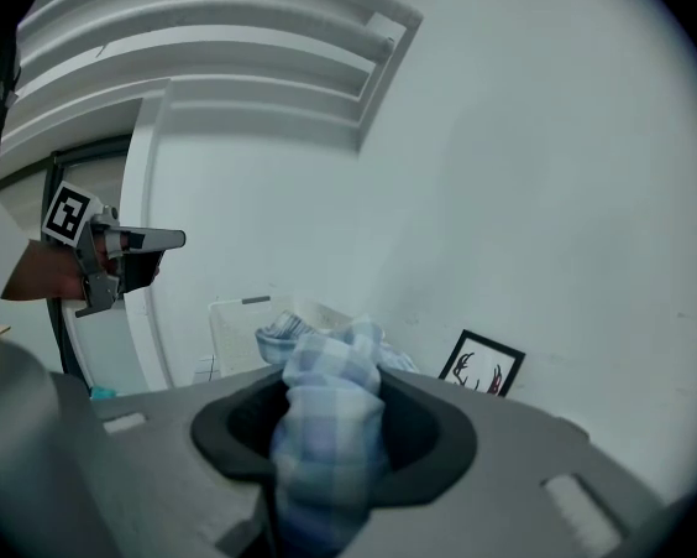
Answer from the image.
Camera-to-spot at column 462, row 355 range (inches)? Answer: 15.5 inches
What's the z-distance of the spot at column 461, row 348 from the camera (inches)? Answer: 15.9 inches
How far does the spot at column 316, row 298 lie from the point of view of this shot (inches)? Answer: 35.0 inches
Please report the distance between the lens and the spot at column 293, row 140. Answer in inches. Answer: 27.9 inches
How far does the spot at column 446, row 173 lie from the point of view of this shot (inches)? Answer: 17.4 inches
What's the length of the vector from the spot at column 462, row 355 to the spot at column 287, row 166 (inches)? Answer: 36.6 inches
